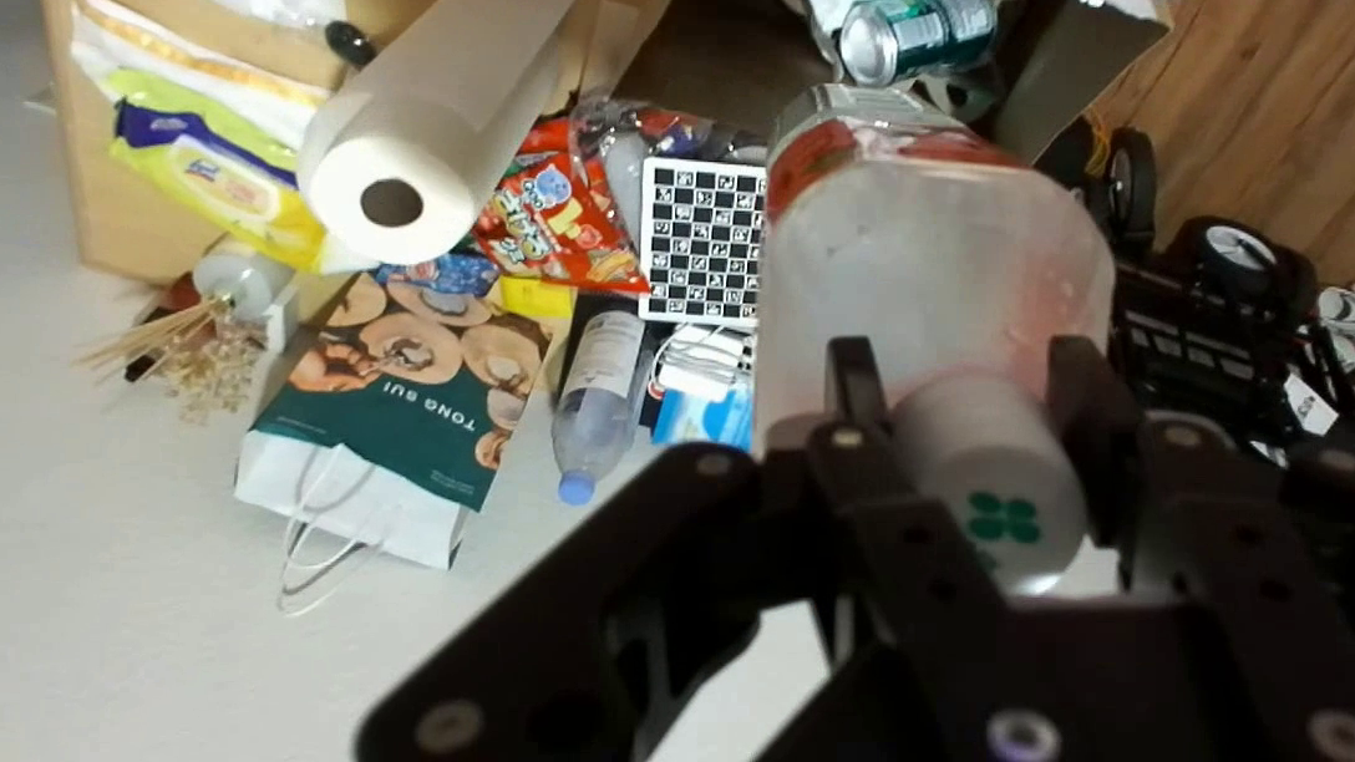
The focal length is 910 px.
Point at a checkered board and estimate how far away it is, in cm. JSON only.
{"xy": [700, 230], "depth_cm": 91.8}
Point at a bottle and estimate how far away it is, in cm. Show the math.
Location: (605, 384)
Opposite edges: (572, 504), (627, 312)
Size in the image = √((627 - 572)² + (504 - 312)²) = 200 px
True size ≈ 20.7 cm
Distance from the camera = focal length · true size / size in the image = 910 · 20.7 / 200 = 94.2 cm
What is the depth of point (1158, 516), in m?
0.111
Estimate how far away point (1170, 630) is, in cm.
9.3
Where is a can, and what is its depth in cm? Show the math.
Location: (915, 35)
Opposite edges: (839, 53), (995, 14)
Size in the image = √((995 - 839)² + (53 - 14)²) = 161 px
True size ≈ 11.6 cm
Distance from the camera = focal length · true size / size in the image = 910 · 11.6 / 161 = 65.6 cm
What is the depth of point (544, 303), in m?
1.010
